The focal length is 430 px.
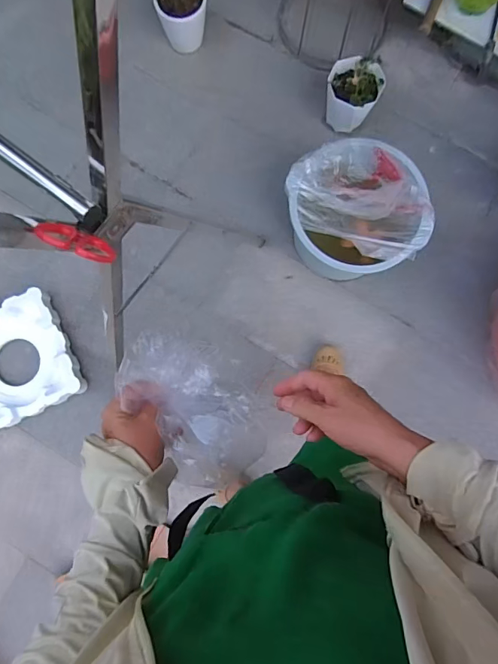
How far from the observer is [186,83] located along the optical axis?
1581 millimetres

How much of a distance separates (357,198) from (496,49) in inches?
24.95

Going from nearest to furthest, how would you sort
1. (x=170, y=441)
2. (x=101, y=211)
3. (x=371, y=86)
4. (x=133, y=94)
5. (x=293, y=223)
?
(x=170, y=441) → (x=101, y=211) → (x=293, y=223) → (x=371, y=86) → (x=133, y=94)

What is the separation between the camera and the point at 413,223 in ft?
4.077

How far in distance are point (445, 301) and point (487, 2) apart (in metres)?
0.904

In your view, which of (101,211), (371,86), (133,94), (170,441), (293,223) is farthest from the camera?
(133,94)

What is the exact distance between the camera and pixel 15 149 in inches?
20.69

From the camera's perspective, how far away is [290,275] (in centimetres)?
145.6

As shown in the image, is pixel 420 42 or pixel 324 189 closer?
pixel 324 189

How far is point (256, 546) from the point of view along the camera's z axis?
0.303 meters

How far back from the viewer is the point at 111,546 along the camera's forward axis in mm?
364

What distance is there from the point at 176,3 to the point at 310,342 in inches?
45.90

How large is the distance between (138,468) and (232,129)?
1.431 meters

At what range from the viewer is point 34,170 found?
0.515m

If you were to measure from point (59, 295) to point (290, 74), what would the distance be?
43.83 inches

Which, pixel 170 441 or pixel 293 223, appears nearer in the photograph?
pixel 170 441

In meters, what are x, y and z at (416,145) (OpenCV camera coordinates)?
(0.575, -0.640, 1.557)

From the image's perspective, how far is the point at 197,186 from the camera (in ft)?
4.923

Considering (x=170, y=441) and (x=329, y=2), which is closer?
(x=170, y=441)

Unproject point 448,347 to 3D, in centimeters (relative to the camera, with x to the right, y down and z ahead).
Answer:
(62.5, 4.9, 139.0)

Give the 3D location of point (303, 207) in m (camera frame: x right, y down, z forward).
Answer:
(0.151, -0.345, 1.238)

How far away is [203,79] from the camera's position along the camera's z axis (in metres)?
1.589

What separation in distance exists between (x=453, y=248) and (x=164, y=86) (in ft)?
3.719
